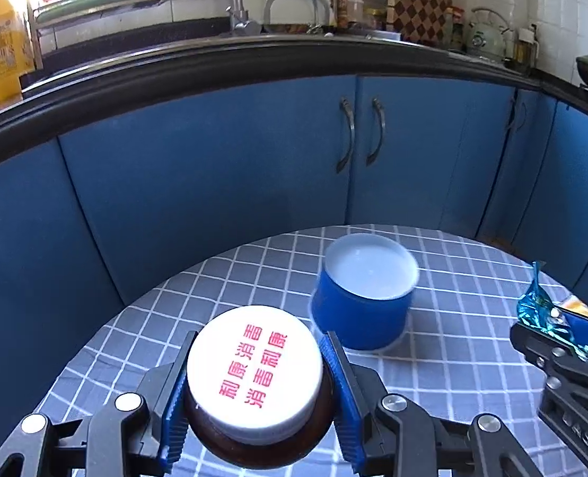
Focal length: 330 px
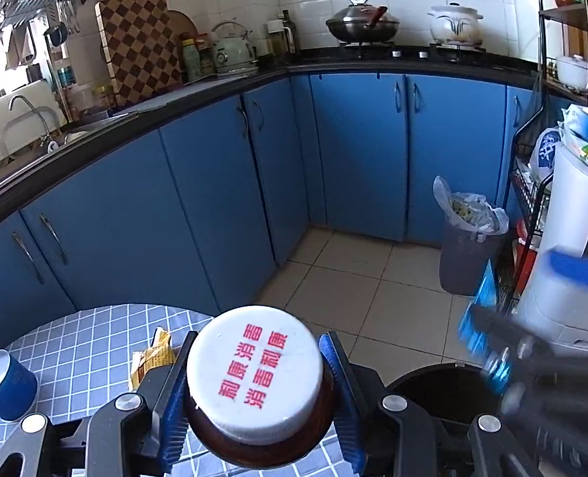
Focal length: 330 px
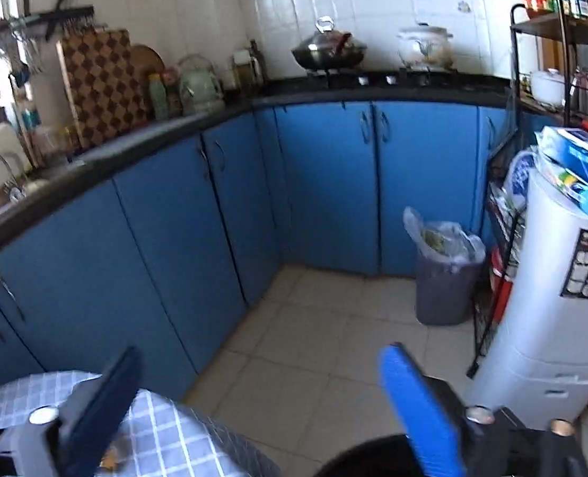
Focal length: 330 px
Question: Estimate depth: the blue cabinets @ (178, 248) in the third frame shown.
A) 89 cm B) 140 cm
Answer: A

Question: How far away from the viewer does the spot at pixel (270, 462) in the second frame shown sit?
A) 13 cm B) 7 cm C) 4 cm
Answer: B

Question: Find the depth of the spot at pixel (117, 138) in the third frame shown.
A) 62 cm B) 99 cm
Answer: B

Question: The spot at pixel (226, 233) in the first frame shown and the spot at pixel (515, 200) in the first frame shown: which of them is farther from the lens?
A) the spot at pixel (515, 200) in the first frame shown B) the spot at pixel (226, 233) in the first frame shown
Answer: A

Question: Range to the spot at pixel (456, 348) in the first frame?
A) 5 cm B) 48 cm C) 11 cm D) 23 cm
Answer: D

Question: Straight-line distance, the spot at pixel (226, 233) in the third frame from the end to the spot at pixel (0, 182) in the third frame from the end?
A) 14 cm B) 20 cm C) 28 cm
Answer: C

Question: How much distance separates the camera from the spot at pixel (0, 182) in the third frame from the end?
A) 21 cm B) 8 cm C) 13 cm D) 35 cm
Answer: A

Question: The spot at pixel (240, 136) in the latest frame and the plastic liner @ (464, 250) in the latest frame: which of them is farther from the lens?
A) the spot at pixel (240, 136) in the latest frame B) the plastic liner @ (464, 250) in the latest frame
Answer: A

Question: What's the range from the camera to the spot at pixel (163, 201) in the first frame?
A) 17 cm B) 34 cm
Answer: B

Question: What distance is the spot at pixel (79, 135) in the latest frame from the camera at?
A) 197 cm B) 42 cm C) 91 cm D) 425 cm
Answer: C

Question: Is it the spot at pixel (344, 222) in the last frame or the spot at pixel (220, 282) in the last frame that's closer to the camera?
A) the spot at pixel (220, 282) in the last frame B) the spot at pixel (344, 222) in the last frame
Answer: A

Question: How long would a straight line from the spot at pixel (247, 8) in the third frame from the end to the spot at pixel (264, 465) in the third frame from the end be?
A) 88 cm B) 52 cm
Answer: A

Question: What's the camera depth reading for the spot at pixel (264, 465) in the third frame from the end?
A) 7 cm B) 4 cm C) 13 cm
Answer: A

